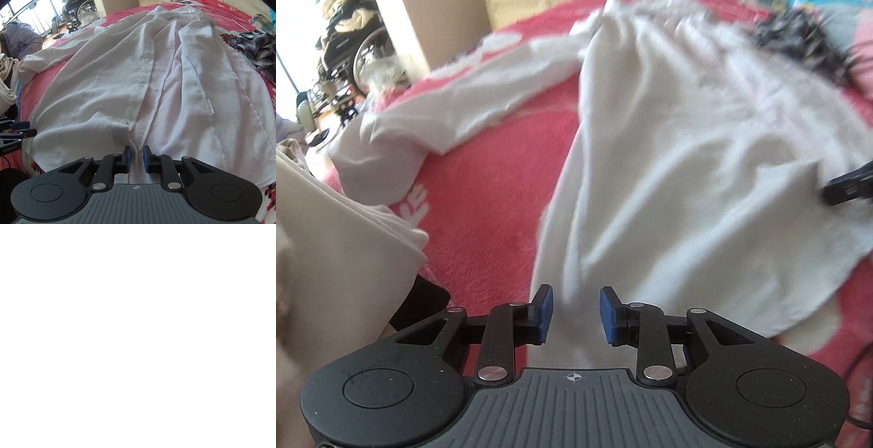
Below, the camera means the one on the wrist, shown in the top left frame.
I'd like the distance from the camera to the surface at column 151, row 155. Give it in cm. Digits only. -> 10.2
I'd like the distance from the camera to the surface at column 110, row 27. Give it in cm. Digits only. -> 29.1
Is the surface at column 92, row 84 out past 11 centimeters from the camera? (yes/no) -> yes
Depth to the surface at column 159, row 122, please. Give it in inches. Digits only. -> 6.9
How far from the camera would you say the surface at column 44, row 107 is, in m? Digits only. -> 0.226
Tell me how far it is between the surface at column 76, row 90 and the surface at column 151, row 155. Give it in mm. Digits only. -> 205
